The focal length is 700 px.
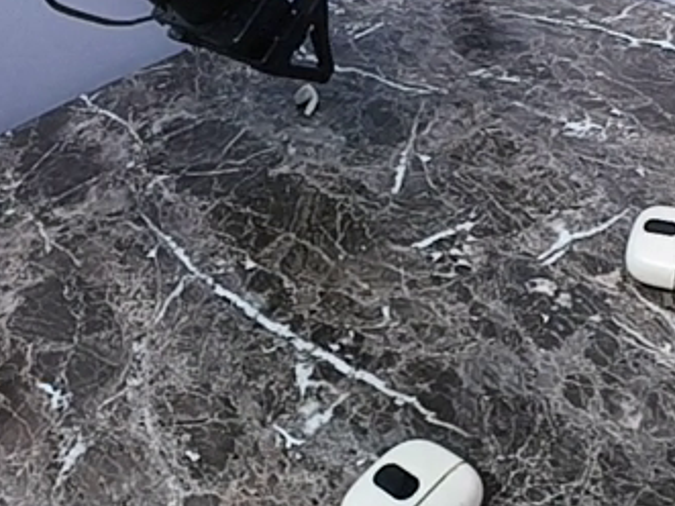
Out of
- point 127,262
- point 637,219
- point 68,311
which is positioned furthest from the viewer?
point 127,262

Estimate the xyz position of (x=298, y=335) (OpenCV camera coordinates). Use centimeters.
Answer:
(-2.0, 4.2, 35.9)

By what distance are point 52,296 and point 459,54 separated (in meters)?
0.38

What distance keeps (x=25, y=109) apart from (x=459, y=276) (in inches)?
21.03

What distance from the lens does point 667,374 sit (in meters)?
0.29

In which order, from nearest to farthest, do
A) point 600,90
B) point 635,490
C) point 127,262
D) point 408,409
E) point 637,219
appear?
1. point 635,490
2. point 408,409
3. point 637,219
4. point 127,262
5. point 600,90

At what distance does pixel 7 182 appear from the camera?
551mm

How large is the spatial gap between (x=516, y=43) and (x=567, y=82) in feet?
0.28

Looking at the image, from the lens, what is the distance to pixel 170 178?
0.50 meters

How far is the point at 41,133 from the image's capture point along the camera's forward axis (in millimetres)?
613

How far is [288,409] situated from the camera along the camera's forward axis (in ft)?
1.06

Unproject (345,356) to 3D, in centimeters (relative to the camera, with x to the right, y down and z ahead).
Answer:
(0.4, 5.1, 34.3)

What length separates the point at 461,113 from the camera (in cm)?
49.7

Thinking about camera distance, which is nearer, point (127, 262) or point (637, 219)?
point (637, 219)

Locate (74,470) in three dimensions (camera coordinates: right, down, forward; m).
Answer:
(-0.129, 0.106, 0.315)

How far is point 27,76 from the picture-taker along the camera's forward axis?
2.195ft

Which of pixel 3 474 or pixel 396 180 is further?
pixel 396 180

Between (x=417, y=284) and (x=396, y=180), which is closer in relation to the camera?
(x=417, y=284)

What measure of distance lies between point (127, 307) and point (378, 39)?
359 millimetres

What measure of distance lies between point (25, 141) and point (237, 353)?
0.38 meters

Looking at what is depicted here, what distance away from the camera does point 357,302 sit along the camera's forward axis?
0.37 m

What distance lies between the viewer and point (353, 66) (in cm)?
58.8

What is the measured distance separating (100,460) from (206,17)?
0.881 ft
